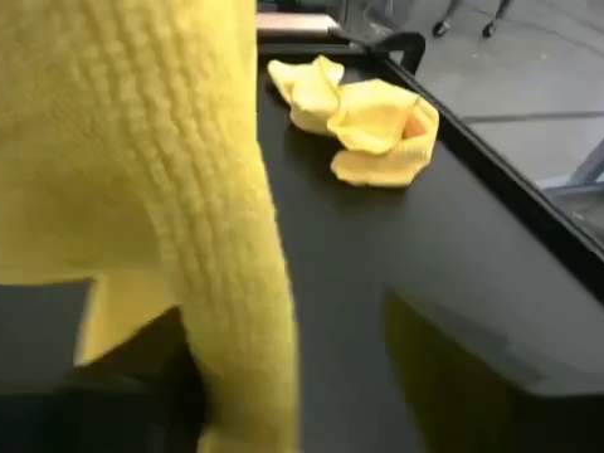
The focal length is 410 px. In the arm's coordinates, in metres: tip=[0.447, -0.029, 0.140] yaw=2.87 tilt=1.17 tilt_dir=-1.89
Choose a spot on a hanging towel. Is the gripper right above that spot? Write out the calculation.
Hanging towel: at (176, 164)
Where the gripper would land: below the picture
Gap right in the picture ≈ -0.030 m
Gap up in the picture ≈ -0.011 m, ignoring height (the point only appears above the landing spot because of the viewpoint)
Picture right, in the arm's axes = (cos(yaw), sin(yaw)) = (cos(2.87), sin(2.87)) = (-0.963, 0.268)
Picture up, in the arm's axes = (-sin(yaw), cos(yaw)) = (-0.268, -0.963)
Move = gap right * picture right + gap up * picture up = -0.030 * (-0.963, 0.268) + (-0.011) * (-0.268, -0.963) = (0.032, 0.003) m
Target = tip + move = (0.447, -0.029) + (0.032, 0.003) = (0.479, -0.026) m
Length of the move = sqrt(0.032^2 + 0.003^2) = 0.032 m
Lined up (within 0.02 m)? 0.032 >= 0.02, so no
